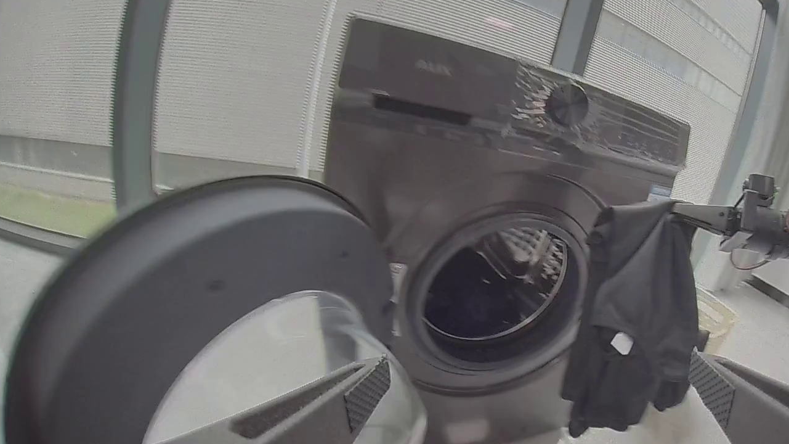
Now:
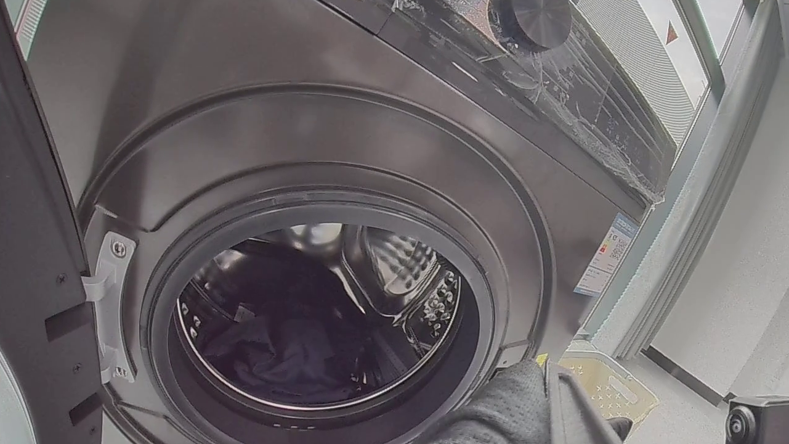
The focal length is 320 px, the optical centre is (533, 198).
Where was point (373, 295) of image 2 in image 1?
[508, 264]
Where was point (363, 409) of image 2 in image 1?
[518, 332]
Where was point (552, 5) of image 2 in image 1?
[575, 100]
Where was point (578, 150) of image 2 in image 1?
[612, 160]
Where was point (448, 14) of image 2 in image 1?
[524, 126]
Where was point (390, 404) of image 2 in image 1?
[533, 327]
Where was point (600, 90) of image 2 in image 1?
[617, 122]
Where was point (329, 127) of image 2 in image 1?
[486, 192]
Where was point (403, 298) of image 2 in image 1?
[528, 263]
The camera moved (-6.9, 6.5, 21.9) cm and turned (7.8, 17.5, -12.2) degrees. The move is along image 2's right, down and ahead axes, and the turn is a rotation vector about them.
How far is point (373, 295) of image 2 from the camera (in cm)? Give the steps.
In image 1: (508, 264)
Lens distortion: too large to triangulate
Depth ≈ 54.0 cm
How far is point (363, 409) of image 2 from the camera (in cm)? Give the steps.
In image 1: (518, 332)
Lens distortion: too large to triangulate
Depth ≈ 32.7 cm
